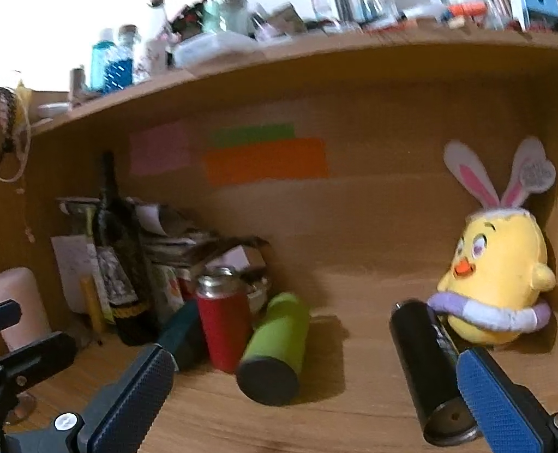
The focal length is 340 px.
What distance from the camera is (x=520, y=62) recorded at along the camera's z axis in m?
0.256

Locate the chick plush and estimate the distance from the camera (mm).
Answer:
(498, 287), 313 mm

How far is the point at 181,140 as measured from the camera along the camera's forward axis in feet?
1.913

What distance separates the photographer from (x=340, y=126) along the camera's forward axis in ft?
1.611

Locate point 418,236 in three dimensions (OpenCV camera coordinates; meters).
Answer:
(0.214, 0.014, 0.490)

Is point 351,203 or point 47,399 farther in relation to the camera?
point 351,203

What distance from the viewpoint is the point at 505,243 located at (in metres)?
0.321

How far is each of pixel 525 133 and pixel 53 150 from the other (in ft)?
2.599

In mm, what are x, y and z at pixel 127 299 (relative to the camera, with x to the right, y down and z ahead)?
(-226, 103, 454)

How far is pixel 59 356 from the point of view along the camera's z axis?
13.1 centimetres

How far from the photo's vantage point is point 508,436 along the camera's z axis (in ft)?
0.195

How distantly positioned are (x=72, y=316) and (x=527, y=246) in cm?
74.4

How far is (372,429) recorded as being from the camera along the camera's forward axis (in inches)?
10.61

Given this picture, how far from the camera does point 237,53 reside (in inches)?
11.46

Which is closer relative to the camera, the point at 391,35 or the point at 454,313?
the point at 391,35

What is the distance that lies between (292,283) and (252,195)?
6.46 inches

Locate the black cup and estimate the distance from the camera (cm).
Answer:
(432, 376), 25.0 cm

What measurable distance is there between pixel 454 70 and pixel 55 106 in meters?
0.597

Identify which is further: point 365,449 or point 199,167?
point 199,167
